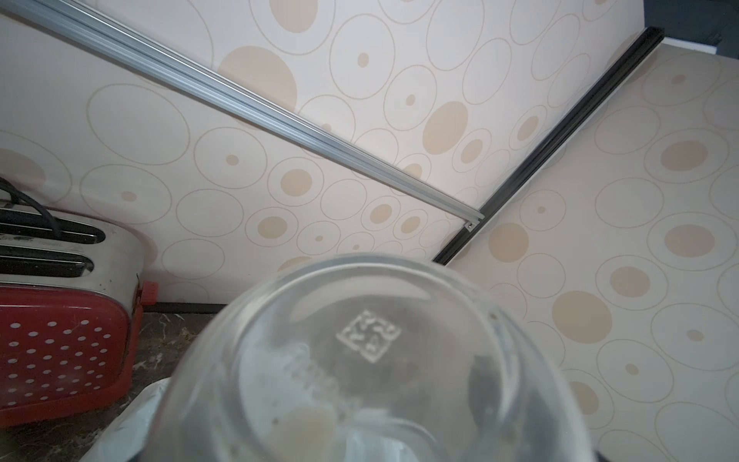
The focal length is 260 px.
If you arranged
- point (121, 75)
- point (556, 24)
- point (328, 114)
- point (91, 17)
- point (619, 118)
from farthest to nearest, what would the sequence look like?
1. point (619, 118)
2. point (556, 24)
3. point (328, 114)
4. point (121, 75)
5. point (91, 17)

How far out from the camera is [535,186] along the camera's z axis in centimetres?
70.0

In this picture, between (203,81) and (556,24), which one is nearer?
(203,81)

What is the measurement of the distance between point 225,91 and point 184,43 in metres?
0.06

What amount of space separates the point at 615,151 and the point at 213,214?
0.87 m

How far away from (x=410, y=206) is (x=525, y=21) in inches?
15.26

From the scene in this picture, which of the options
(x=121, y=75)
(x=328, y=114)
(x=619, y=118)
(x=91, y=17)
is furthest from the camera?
(x=619, y=118)

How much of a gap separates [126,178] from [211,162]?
114mm

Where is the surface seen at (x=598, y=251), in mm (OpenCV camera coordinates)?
(521, 43, 576)

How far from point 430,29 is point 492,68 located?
0.537ft

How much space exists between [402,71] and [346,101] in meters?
0.10

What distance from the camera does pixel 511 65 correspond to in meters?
0.50

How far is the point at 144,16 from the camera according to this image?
0.28 metres

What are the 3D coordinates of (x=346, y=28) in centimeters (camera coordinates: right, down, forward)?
(-2.8, -26.5, 35.9)

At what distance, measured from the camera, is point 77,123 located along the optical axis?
0.32 meters

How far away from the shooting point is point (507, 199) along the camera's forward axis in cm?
73.2

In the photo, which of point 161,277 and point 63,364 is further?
point 161,277

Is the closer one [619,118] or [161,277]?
[161,277]

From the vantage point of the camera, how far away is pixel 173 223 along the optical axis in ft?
1.46

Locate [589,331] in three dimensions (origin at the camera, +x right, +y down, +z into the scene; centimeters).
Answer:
(48.8, 20.5, 56.1)

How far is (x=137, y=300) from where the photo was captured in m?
0.37

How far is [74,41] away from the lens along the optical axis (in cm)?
27.2

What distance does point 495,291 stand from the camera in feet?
2.38
